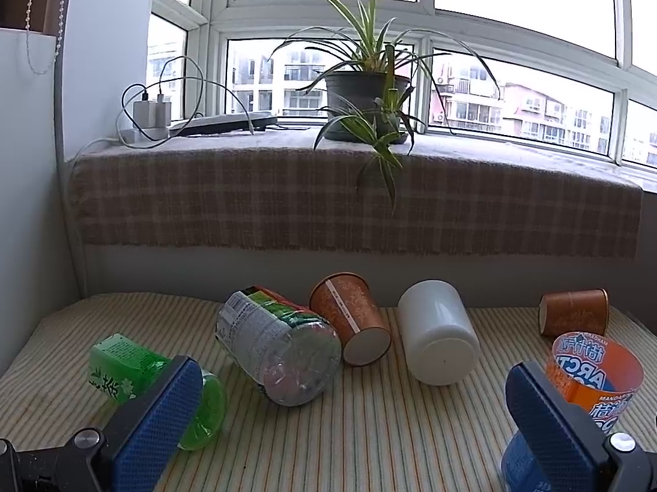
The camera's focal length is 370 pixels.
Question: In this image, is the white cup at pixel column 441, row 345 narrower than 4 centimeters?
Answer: nope

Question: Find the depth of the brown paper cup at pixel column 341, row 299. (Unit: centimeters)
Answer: 36

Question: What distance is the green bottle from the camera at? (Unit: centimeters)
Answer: 24

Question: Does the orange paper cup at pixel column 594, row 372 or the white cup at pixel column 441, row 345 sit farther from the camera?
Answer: white cup

